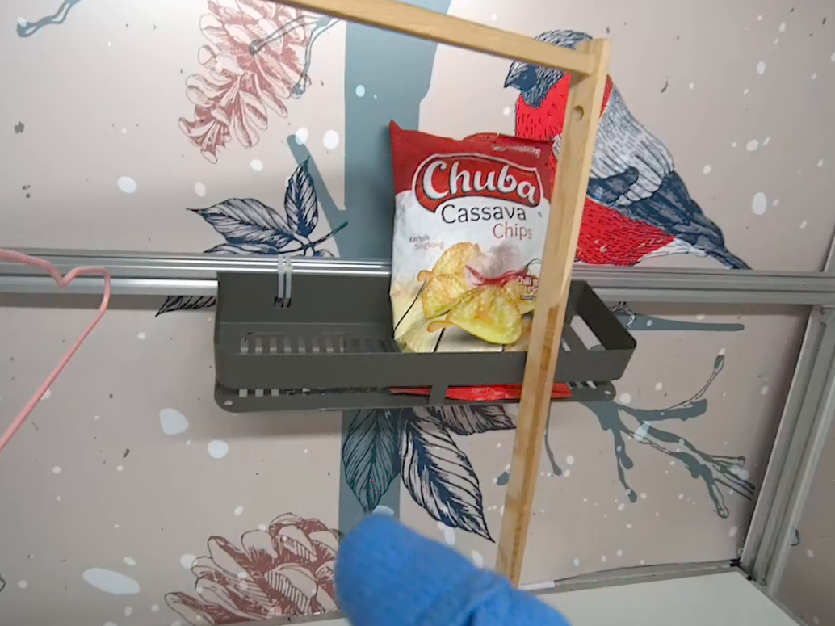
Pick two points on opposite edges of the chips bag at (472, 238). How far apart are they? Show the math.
Actual size ≈ 21.7 cm
Edges: (472, 136), (472, 350)
Size in the image = 350 - 136 = 214 px
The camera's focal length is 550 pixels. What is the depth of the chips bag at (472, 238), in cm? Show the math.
Distance from the camera = focal length * actual size / size in the image = 550 * 21.7 / 214 = 55.8 cm
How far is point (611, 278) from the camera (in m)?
0.620
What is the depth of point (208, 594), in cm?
69.4
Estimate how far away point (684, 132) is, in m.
0.647
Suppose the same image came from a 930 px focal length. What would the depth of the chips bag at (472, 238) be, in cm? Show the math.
Distance from the camera = focal length * actual size / size in the image = 930 * 21.7 / 214 = 94.3 cm
